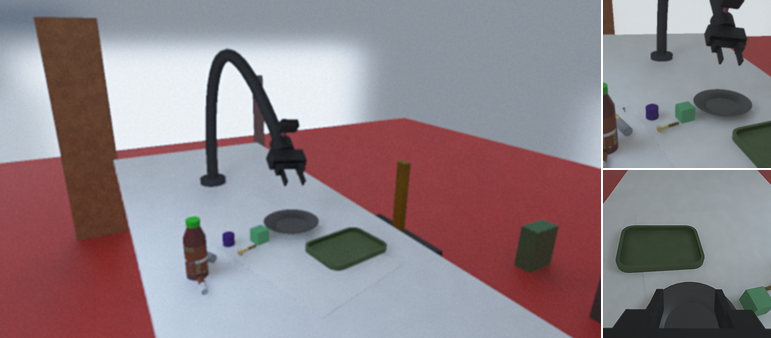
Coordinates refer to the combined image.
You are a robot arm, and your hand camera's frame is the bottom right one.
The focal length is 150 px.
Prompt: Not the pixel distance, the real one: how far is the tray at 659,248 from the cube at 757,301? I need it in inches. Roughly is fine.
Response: 9 in

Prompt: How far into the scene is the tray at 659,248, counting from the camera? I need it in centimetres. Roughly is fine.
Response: 34 cm

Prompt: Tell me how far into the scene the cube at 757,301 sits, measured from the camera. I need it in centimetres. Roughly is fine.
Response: 24 cm

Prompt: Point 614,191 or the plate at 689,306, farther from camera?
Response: point 614,191

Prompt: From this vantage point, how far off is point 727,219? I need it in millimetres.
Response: 459 mm

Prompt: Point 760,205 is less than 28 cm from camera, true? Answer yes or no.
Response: no

